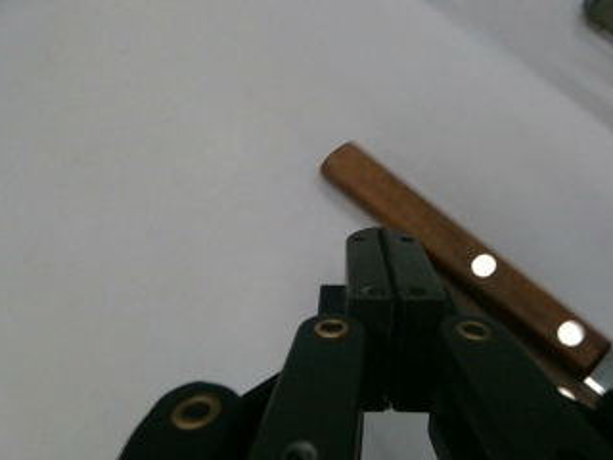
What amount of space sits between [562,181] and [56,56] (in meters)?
0.22

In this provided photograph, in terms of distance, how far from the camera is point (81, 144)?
17.4cm

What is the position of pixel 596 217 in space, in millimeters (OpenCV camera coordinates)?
(89, -4, 121)

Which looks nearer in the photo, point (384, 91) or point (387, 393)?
point (387, 393)

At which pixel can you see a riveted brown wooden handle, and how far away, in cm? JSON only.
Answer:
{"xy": [449, 246], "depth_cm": 9.9}

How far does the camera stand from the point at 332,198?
0.462 feet

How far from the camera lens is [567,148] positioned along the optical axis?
133mm

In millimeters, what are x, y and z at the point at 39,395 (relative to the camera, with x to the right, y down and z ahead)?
(-80, 50, 130)

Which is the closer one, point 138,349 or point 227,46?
point 138,349

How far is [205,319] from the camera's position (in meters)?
0.13

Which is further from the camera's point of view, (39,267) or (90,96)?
(90,96)

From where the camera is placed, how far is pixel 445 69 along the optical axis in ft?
0.51

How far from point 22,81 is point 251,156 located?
0.12m

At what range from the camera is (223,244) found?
0.14 meters

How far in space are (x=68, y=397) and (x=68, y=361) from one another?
1.1cm

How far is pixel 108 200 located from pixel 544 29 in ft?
0.59

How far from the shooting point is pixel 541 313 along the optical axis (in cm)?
8.8

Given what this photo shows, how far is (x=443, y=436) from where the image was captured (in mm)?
66
